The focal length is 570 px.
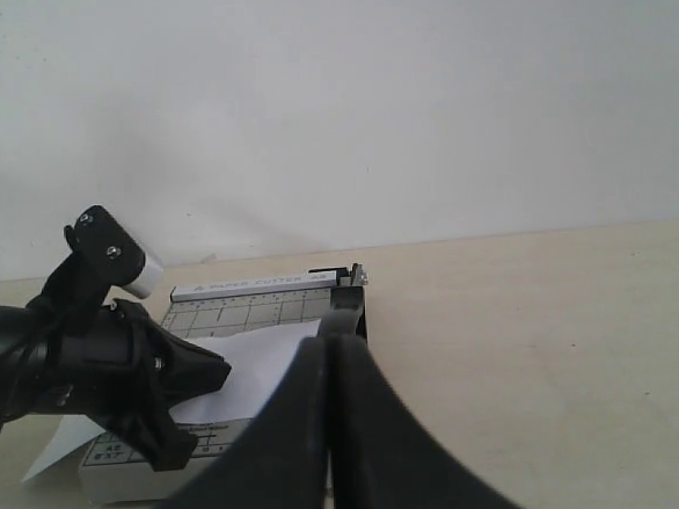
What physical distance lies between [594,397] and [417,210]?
0.302m

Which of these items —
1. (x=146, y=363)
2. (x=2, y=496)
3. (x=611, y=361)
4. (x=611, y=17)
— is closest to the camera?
(x=146, y=363)

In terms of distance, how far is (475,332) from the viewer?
52.3 cm

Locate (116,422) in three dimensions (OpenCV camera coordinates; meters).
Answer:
(-0.131, 0.098, 0.345)

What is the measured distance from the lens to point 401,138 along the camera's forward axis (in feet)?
2.088

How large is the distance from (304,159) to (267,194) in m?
0.064

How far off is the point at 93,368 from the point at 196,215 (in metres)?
0.391

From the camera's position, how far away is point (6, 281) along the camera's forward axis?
74.5 cm

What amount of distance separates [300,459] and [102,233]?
286mm

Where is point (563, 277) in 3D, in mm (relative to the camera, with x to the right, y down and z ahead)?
(226, 23, 587)

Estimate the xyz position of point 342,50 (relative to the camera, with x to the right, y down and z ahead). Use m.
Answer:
(0.003, -0.216, 0.594)

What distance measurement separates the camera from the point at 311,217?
68.9 cm

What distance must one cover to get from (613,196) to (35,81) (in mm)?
664

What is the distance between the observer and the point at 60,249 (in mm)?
730

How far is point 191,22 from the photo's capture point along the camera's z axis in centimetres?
59.0

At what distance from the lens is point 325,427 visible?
90 millimetres

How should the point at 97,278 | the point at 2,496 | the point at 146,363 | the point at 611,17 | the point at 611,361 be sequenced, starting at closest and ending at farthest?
the point at 97,278 → the point at 146,363 → the point at 2,496 → the point at 611,361 → the point at 611,17

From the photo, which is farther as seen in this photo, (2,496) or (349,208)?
(349,208)

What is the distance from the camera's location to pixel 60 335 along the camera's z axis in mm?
316

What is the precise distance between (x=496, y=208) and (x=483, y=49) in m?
0.182

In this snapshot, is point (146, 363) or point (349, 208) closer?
point (146, 363)

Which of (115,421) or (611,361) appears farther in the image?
(611,361)

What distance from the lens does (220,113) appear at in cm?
63.4
